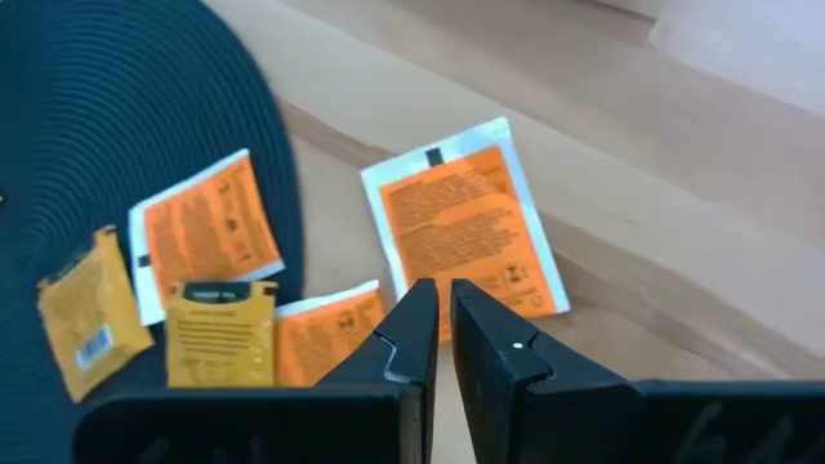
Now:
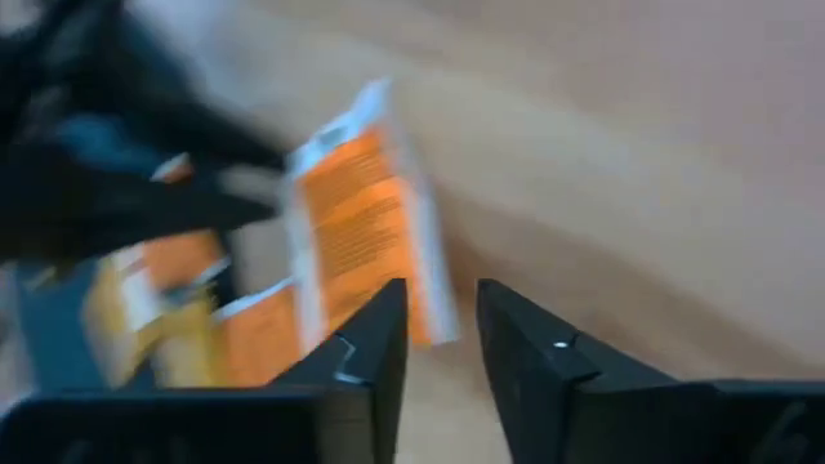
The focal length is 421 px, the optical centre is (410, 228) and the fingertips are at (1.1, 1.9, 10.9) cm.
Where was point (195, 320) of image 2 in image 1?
[253, 318]
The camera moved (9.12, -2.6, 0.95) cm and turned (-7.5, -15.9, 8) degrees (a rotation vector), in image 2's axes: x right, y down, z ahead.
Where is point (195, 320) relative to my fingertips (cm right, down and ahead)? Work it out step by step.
In image 1: (253, 318)
Lens distortion: small
Without the rotation = (253, 318) rotated by (7.5, 15.9, -8) degrees = (387, 270)
Shift in x = 387 - 195 = 192 px
Pixels from centre = 387 - 410 = -23 px
Depth = (focal length * move right - pixels from centre * move ahead) / shift = (421 * 9.12 - (-23) * 0.95) / 192 = (3839.52 - (-21.85)) / 192 = 3861.37 / 192 = 20.1 cm
Right of the camera = (x - centre x) * depth / focal length = (195 - 410) * 20.1 / 421 = -10.3 cm
Down from the camera = (y - centre y) * depth / focal length = (320 - 228) * 20.1 / 421 = 4.4 cm
Offset = (right, down, depth) - fingertips = (-10.3, 4.4, 20.1) - (1.1, 1.9, 10.9) = (-11.4, 2.5, 9.2) cm
Between the fingers? no
